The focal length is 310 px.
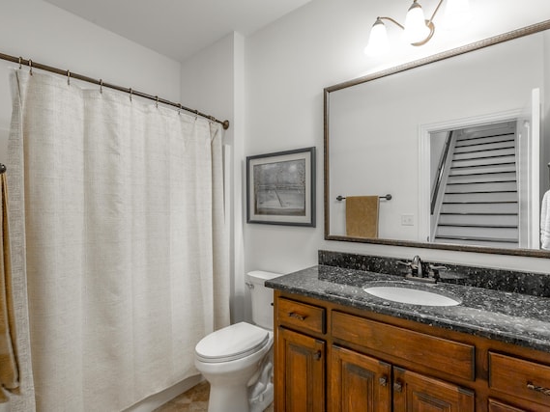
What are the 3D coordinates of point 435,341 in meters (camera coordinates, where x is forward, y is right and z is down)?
(1.09, 0.56, 0.47)

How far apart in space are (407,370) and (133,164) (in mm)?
1696

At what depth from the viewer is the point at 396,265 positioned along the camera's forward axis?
1647mm

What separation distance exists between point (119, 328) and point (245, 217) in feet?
3.66

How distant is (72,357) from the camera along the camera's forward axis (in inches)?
60.3

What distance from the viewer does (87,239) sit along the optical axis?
163 cm

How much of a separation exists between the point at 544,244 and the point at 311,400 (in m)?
1.21

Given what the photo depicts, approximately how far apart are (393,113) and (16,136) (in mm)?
1821

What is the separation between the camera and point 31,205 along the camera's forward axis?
56.1 inches

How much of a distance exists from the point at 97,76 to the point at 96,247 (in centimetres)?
136

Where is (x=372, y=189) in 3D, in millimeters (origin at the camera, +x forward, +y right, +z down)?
(1766, 555, -94)

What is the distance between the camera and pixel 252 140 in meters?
2.36

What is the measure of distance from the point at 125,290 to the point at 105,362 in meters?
0.39

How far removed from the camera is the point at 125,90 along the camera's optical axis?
5.79ft

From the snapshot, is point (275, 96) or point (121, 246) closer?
point (121, 246)

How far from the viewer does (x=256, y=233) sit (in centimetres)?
235

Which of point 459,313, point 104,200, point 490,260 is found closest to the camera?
point 459,313

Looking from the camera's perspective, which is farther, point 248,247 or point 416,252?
point 248,247

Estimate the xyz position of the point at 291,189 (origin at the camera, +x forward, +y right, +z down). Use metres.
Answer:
(2.13, 0.11, -0.11)

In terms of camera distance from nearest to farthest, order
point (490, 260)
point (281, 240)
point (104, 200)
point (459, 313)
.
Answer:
point (459, 313), point (490, 260), point (104, 200), point (281, 240)

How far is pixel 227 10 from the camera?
6.84 feet

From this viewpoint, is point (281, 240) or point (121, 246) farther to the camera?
point (281, 240)

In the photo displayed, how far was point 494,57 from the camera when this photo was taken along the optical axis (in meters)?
1.40
